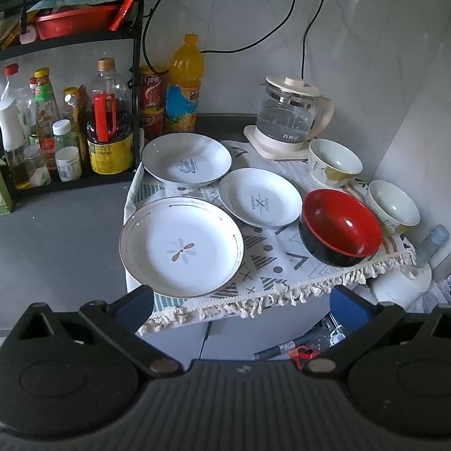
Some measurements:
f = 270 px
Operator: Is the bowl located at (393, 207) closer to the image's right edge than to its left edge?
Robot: yes
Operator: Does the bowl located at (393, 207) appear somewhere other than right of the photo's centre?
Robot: no
